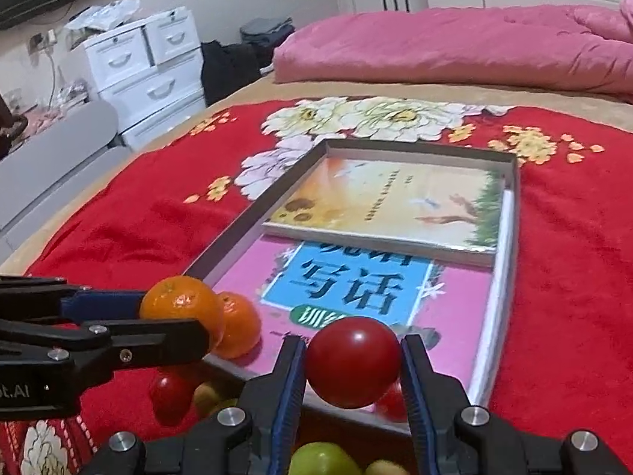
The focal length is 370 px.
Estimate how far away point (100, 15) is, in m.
0.963
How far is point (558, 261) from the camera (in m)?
0.253
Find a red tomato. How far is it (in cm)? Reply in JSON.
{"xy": [354, 362], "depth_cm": 10.6}
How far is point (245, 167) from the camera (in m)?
0.445
